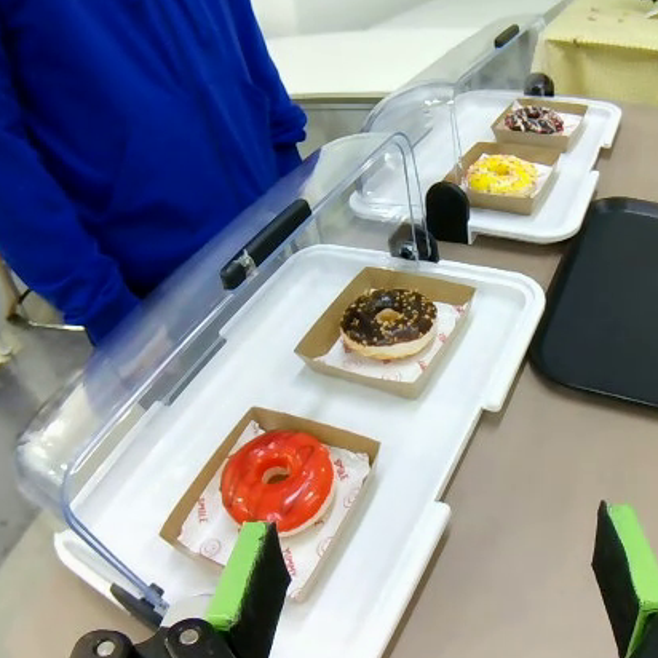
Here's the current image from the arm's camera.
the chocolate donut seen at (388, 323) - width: 9 cm
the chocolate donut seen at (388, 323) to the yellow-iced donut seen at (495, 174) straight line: 31 cm
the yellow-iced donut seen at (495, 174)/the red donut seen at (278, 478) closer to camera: The red donut
